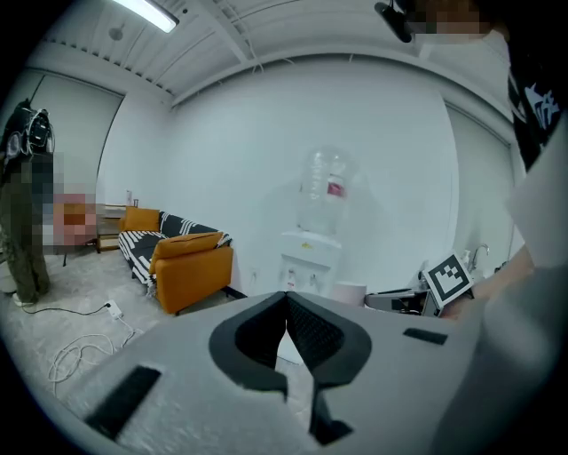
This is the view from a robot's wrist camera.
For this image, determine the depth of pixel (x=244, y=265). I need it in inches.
46.7 in

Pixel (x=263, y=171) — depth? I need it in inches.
43.1 in

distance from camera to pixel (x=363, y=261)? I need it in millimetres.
858 mm

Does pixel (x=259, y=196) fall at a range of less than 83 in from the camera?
Yes

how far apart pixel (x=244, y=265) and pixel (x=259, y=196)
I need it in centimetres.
63.6 cm

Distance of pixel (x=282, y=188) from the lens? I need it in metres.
1.040 m

